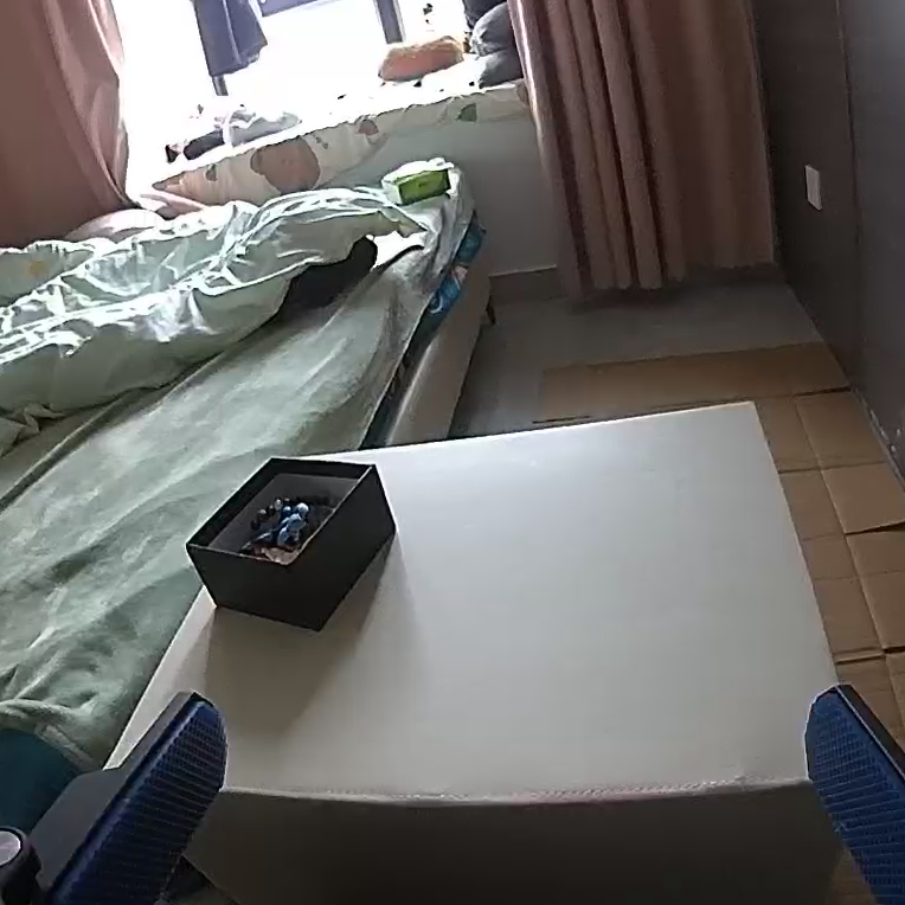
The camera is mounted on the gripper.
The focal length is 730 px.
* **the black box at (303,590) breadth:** 14.9 cm
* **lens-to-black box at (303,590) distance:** 46.0 cm
